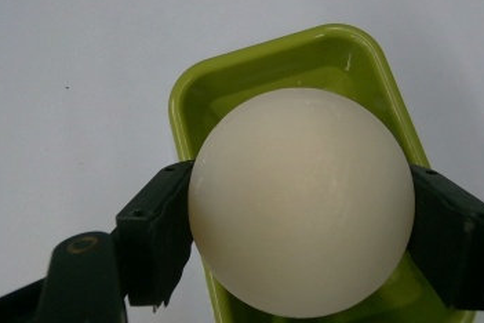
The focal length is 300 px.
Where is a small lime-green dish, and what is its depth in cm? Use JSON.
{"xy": [327, 57], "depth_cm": 13.5}
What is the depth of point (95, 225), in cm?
15.3
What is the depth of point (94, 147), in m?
0.162
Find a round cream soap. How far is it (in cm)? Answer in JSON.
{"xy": [301, 189], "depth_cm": 6.6}
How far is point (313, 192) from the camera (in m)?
0.066
